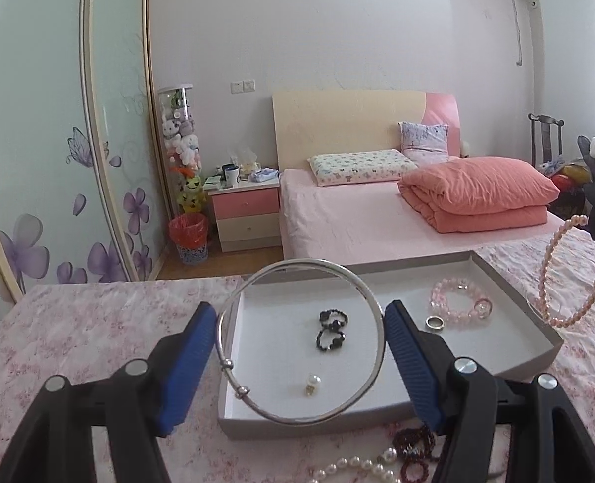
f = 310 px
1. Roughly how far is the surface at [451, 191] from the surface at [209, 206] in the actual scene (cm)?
156.3 cm
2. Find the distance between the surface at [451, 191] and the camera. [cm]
108.6 cm
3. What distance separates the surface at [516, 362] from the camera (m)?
0.234 m
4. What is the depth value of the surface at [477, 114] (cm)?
217.8 cm
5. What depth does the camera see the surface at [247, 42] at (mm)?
1812 mm
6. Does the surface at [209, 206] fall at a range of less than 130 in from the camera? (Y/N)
Y
